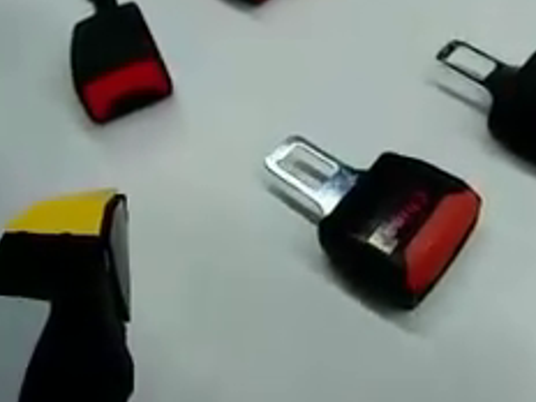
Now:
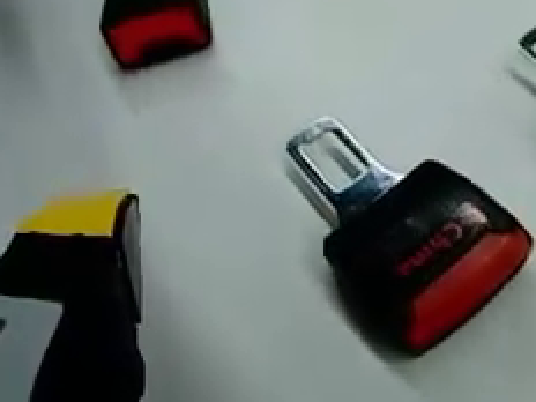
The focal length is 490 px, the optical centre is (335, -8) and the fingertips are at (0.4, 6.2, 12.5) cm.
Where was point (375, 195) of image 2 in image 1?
[347, 187]
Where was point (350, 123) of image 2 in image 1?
[309, 138]
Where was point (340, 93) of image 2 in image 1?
[296, 116]
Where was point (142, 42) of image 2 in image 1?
[111, 97]
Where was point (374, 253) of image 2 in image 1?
[358, 231]
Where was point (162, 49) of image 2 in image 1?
[130, 101]
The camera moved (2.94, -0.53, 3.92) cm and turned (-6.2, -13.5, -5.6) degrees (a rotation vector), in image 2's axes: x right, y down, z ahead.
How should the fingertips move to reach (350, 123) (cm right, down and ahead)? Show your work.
Same point in image 1: (309, 138)
Lens distortion: small
Corrected for the turn = (309, 138) rotated by (6.2, 13.5, 5.6) degrees = (413, 86)
Disparity in x = 413 - 350 = 63 px
Pixels from centre = 413 - 335 = 78 px
Depth = (focal length * move right - pixels from centre * move ahead) / disparity = (490 * 2.94 - 78 * 3.92) / 63 = (1440.6 - 305.76) / 63 = 1134.84 / 63 = 18.0 cm
Right of the camera = (x - centre x) * depth / focal length = (350 - 335) * 18.0 / 490 = 0.6 cm
Down from the camera = (y - centre y) * depth / focal length = (123 - (-8)) * 18.0 / 490 = 4.8 cm
From the fingertips = (right, down, depth) - fingertips = (0.6, 4.8, 18.0) - (0.4, 6.2, 12.5) = (0.2, -1.4, 5.5) cm
Between the fingers? no
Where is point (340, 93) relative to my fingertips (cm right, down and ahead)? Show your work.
Same point in image 1: (296, 116)
Lens distortion: small
Corrected for the turn = (296, 116) rotated by (6.2, 13.5, 5.6) degrees = (402, 63)
Disparity in x = 402 - 340 = 62 px
Pixels from centre = 402 - 335 = 67 px
Depth = (focal length * move right - pixels from centre * move ahead) / disparity = (490 * 2.94 - 67 * 3.92) / 62 = (1440.6 - 262.64) / 62 = 1177.96 / 62 = 19.0 cm
Right of the camera = (x - centre x) * depth / focal length = (340 - 335) * 19.0 / 490 = 0.2 cm
Down from the camera = (y - centre y) * depth / focal length = (93 - (-8)) * 19.0 / 490 = 3.9 cm
From the fingertips = (right, down, depth) - fingertips = (0.2, 3.9, 19.0) - (0.4, 6.2, 12.5) = (-0.2, -2.3, 6.5) cm
Between the fingers? no
